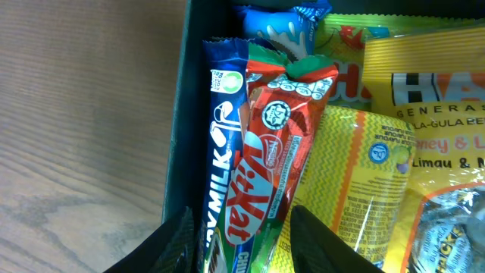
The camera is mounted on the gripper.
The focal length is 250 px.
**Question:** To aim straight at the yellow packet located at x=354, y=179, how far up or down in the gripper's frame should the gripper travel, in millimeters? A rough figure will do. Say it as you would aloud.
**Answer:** twenty-one millimetres up

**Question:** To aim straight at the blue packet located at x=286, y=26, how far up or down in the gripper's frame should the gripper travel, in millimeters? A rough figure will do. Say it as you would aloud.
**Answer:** seventy millimetres up

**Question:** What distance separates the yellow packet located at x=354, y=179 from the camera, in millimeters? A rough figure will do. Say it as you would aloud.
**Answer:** eighty-seven millimetres

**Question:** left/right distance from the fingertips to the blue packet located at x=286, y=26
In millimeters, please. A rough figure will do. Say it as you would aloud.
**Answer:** twenty-three millimetres to the right

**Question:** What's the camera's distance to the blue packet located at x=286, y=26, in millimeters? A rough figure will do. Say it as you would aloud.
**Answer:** one hundred twenty-three millimetres

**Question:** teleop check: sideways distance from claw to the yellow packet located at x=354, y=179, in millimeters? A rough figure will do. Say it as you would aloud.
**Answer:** forty-one millimetres to the right

